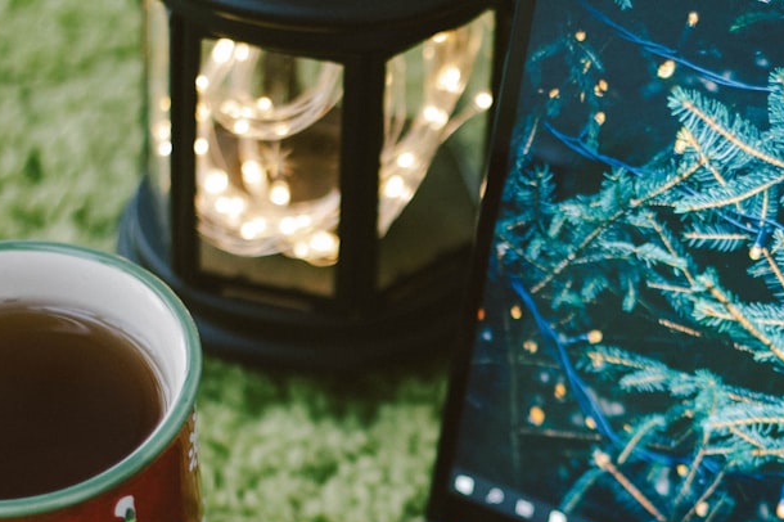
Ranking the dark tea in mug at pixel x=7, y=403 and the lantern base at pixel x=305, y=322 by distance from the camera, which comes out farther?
the lantern base
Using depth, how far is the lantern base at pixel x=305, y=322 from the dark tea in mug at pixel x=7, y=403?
13 centimetres
